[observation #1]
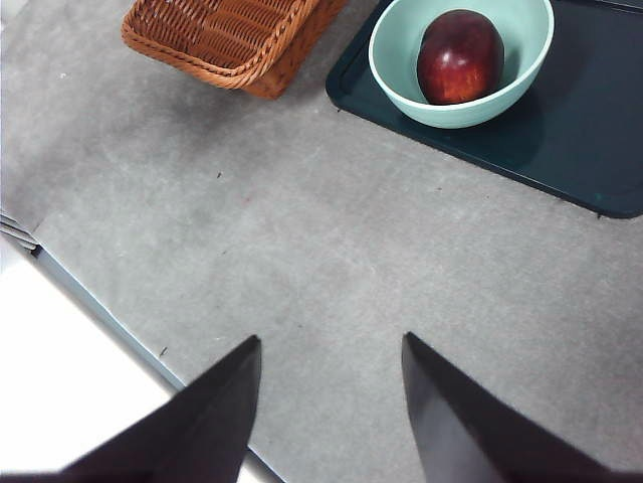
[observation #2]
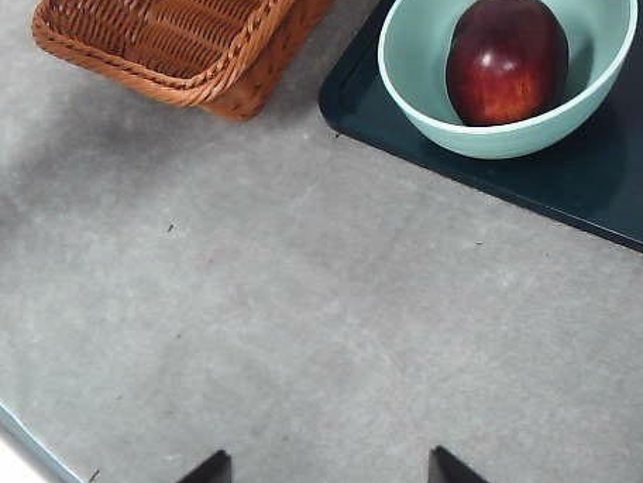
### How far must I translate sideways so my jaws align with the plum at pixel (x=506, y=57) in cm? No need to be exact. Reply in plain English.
About 8cm right.

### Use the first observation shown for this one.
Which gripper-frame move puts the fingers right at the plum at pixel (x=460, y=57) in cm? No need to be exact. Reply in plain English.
9cm right, 8cm up and 22cm forward to reach the plum at pixel (x=460, y=57).

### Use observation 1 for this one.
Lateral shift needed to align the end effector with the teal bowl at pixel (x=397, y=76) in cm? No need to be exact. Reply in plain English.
5cm right.

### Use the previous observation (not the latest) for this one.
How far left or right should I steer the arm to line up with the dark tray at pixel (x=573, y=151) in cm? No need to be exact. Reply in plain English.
16cm right to line up with the dark tray at pixel (x=573, y=151).

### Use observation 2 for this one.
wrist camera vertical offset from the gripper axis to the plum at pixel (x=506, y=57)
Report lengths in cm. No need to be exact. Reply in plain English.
8cm up relative to the gripper axis.

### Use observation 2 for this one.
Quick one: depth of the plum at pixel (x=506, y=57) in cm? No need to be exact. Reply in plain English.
Roughly 30cm.

